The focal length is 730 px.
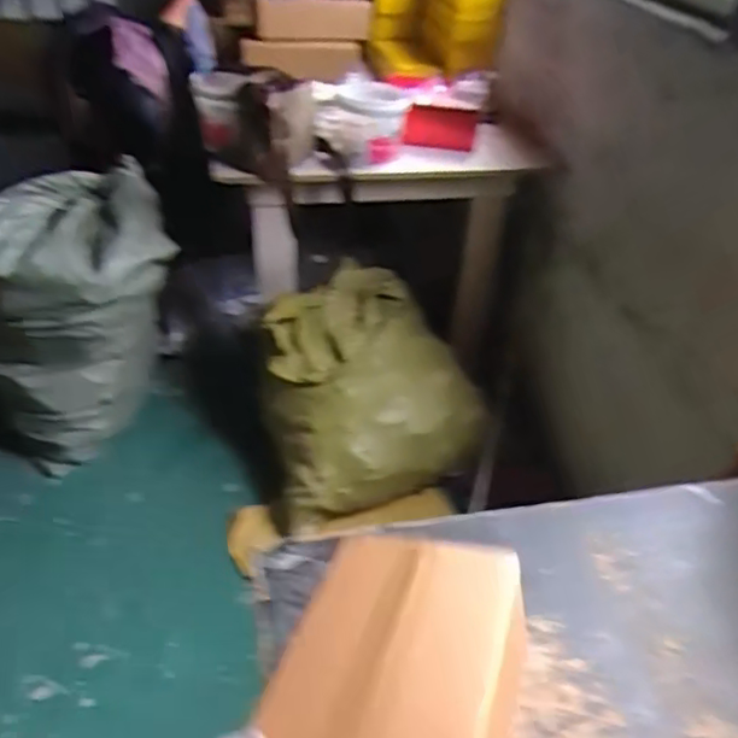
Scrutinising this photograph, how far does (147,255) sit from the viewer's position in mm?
1778

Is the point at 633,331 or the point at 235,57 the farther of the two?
the point at 235,57

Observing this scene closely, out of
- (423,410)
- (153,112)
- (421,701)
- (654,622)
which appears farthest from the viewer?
(153,112)

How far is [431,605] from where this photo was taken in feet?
1.963

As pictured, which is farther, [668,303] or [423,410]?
[423,410]

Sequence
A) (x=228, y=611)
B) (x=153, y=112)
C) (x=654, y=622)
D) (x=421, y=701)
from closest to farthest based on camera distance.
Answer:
1. (x=421, y=701)
2. (x=654, y=622)
3. (x=228, y=611)
4. (x=153, y=112)

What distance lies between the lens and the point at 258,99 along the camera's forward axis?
65.22 inches

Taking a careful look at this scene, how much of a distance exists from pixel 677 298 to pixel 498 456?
2.055 ft

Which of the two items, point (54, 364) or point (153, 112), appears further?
point (153, 112)

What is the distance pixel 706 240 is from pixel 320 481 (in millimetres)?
1042

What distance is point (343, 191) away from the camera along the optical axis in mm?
1837

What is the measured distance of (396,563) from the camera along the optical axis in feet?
2.155

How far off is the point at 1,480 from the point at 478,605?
1679 millimetres

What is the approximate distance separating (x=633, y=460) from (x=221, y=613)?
1071mm

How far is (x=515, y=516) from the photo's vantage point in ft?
3.142

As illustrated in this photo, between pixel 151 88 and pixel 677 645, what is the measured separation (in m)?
2.007

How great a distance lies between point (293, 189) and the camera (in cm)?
181.0

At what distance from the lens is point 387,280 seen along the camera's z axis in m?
2.070

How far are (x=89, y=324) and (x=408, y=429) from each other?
833mm

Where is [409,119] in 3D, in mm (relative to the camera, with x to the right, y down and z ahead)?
(97, -600, 1764)

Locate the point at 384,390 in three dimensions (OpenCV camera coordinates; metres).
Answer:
(0.039, 0.054, 1.874)

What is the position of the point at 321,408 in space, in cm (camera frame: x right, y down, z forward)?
(-12.2, 10.1, 188.1)

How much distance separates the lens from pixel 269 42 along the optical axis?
6.871 ft
